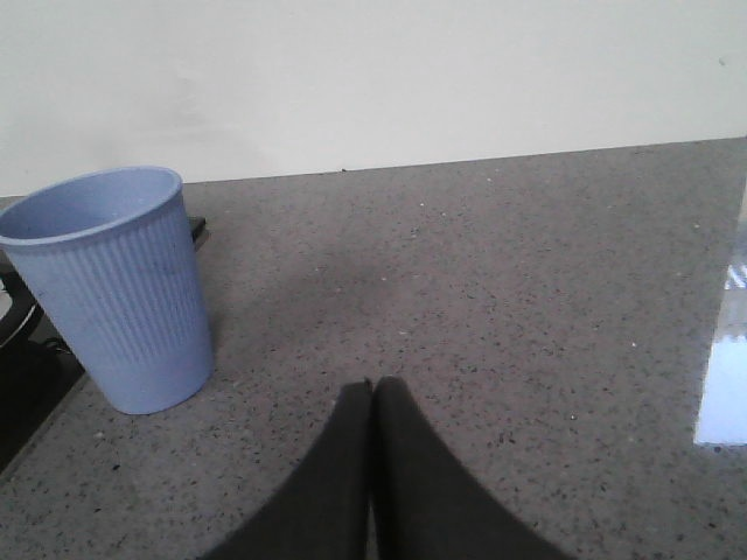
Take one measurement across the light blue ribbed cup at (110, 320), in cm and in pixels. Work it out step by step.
Actual size ~ 12.2 cm
Edge pixels: (84, 177), (127, 412)
Size in the image = sqrt((127 - 84)**2 + (412 - 177)**2) = 239 px
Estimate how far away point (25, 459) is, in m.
0.276
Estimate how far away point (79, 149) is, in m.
0.586
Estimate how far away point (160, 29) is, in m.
0.519
